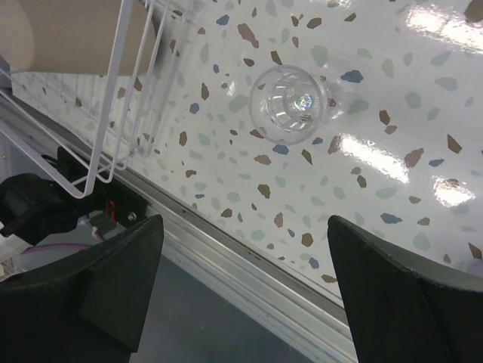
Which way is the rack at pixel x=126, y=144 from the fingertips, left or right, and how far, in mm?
177 left
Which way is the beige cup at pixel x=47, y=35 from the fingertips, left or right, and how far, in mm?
164 left
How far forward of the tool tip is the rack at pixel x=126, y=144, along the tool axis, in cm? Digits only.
24.4
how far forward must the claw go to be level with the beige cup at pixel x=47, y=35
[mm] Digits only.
168
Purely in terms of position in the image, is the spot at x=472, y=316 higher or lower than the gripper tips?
lower
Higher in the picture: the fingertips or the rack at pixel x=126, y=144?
the rack at pixel x=126, y=144
